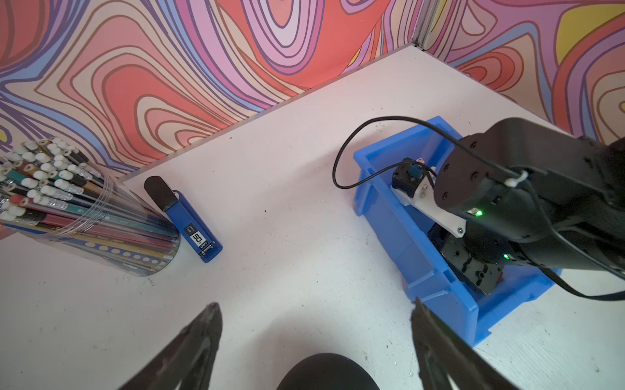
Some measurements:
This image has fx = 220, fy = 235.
my fingertips and the black cap near [328, 374], less than 0.071 m apart? Reply YES or NO.
=> NO.
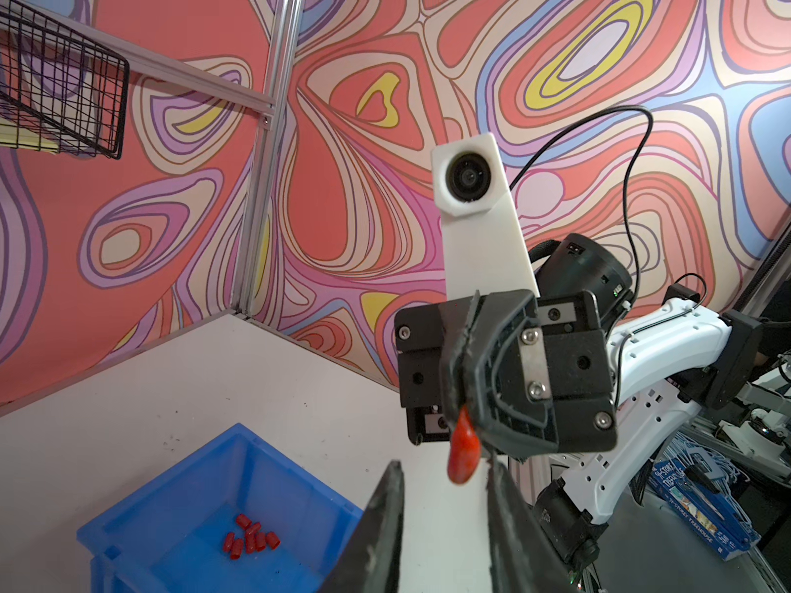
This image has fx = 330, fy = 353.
my fingertips and the bin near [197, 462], less than 0.6 m apart? Reply YES or NO.
=> YES.
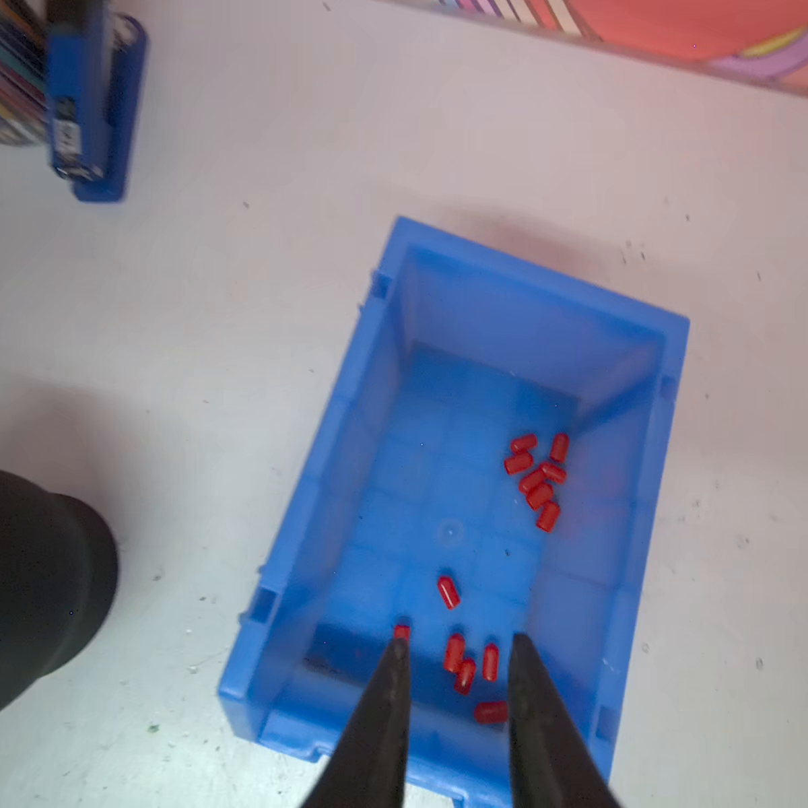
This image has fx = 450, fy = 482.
my fingertips and the screw protection sleeves near [537, 482], less than 0.1 m apart? Reply YES or NO.
=> NO.
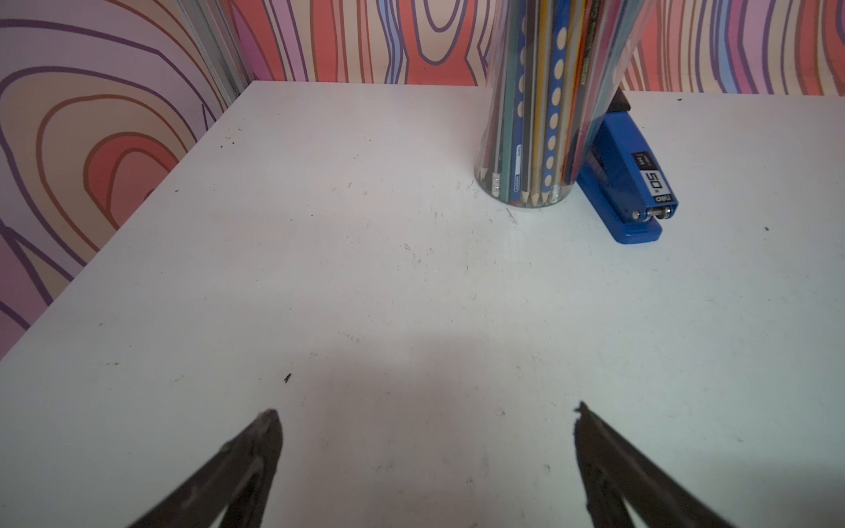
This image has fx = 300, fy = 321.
my fingertips and the blue stapler, less than 0.09 m apart? Reply YES or NO.
=> NO.
